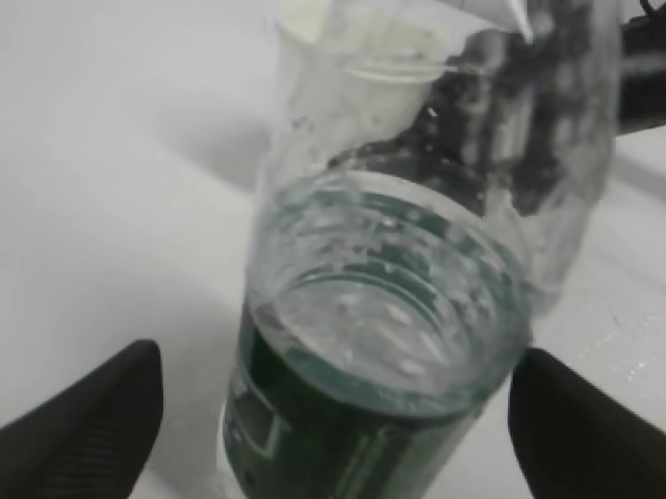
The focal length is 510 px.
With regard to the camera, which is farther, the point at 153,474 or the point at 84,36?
the point at 84,36

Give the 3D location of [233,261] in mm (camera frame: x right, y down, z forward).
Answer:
(-42, 12, 216)

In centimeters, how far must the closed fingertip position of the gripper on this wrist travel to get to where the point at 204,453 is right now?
6.0

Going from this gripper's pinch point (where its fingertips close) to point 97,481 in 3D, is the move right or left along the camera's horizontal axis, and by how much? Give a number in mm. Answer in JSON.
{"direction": "left", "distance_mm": 40}

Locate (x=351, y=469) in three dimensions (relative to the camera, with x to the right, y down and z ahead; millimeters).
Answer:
(3, 44, 96)

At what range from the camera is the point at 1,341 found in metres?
0.17

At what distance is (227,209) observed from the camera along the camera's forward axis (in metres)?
0.24

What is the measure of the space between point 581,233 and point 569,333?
3.58 inches

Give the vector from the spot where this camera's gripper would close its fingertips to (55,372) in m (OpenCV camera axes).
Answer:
(-0.088, 0.012, 0.040)

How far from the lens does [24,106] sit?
273 millimetres

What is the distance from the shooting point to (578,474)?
0.09 meters

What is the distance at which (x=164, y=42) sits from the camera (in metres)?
0.38

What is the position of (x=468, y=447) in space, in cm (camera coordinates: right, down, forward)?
(4.5, 7.2, 17.2)

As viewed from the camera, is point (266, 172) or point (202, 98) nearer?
point (266, 172)

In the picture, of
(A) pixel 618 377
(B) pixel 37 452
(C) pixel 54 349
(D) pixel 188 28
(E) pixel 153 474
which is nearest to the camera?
(B) pixel 37 452

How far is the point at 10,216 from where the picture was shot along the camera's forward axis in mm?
208

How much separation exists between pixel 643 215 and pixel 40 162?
34.6 cm

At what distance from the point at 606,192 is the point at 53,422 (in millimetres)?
350

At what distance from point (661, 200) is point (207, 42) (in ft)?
1.14

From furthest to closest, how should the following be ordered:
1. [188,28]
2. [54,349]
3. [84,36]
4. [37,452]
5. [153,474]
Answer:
[188,28], [84,36], [54,349], [153,474], [37,452]

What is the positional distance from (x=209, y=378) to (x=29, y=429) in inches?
3.63

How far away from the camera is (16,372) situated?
6.20 inches

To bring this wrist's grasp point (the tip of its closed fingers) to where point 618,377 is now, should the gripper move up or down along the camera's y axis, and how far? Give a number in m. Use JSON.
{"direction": "down", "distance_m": 0.028}

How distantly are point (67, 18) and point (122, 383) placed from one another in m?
0.37

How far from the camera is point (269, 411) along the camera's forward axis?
9.8cm

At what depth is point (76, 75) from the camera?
0.31 metres

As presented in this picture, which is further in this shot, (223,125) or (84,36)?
(84,36)
